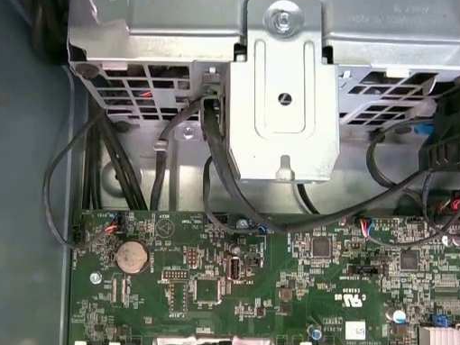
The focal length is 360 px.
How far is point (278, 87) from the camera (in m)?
0.157
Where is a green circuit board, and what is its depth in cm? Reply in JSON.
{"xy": [271, 291], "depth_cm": 23.2}
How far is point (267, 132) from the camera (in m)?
0.156
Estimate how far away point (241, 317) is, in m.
0.230
